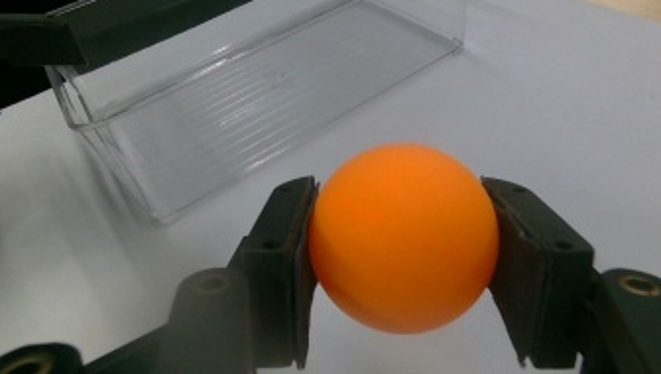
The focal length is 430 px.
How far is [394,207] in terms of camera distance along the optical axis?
0.07 metres

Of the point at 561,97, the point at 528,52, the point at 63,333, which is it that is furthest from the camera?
the point at 528,52

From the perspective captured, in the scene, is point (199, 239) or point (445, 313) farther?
point (199, 239)

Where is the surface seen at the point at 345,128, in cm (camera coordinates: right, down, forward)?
(1.0, -3.9, 28.4)

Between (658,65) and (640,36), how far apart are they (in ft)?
0.12

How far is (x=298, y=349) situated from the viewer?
0.08 metres

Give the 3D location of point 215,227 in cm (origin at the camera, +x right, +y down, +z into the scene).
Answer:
(-6.5, 2.3, 25.0)

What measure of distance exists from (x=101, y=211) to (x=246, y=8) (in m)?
0.20

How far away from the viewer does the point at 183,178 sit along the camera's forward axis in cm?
27.7

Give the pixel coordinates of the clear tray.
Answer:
(237, 75)

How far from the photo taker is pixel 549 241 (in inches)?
2.71

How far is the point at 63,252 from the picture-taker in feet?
0.85

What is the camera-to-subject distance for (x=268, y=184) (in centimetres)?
26.4

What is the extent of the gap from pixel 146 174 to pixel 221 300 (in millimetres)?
241

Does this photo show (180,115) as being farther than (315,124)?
Yes

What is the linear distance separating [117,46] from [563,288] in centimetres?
34.8

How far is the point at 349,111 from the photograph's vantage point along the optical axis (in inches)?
11.64

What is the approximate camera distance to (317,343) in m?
0.19
